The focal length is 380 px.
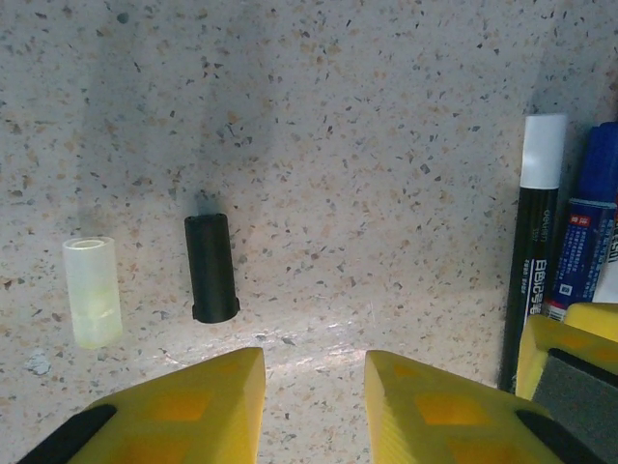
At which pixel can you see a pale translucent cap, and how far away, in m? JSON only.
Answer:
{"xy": [93, 293], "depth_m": 0.122}

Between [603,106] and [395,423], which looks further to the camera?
[603,106]

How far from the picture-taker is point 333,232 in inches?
6.03

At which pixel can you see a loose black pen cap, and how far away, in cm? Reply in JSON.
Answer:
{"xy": [210, 268], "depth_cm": 13.1}

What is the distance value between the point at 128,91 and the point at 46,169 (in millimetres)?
37

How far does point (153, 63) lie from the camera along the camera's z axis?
0.123m

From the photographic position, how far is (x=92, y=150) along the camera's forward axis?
0.124 meters

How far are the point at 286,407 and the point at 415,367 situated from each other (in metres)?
0.107

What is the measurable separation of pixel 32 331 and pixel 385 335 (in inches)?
5.52

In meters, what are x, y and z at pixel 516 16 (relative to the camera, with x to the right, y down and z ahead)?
(0.084, -0.087, 0.151)

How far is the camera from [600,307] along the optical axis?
153mm

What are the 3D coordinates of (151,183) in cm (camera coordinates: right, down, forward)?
(-5.5, -1.7, 13.1)

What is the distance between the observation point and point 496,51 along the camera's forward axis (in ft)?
0.500

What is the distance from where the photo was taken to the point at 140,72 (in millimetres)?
122

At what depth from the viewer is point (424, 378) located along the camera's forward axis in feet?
0.240

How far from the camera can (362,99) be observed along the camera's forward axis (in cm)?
14.3

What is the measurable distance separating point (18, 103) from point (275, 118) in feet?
0.266

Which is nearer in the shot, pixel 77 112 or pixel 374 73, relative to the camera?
pixel 77 112

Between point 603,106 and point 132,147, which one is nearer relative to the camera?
point 132,147
